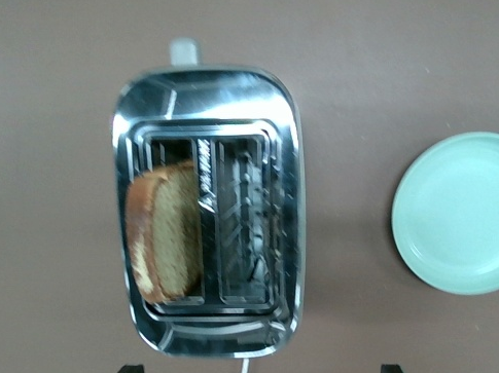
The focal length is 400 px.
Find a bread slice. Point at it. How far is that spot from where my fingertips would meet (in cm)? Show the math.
Where the fingertips would meet: pixel (264, 372), depth: about 16.4 cm
Bread slice: pixel (164, 225), depth: about 30.4 cm
Ahead = object depth - fingertip depth = 30.4 - 16.4 = 14.0 cm
Right of the fingertips: about -8.5 cm
Down from the fingertips: about -6.0 cm
Distance = sqrt(ahead^2 + right^2 + down^2) = sqrt(14.0^2 + (-8.5)^2 + (-6.0)^2) = 17.4 cm
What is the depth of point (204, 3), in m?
0.467
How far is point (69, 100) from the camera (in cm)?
48.9
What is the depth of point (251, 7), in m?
0.467
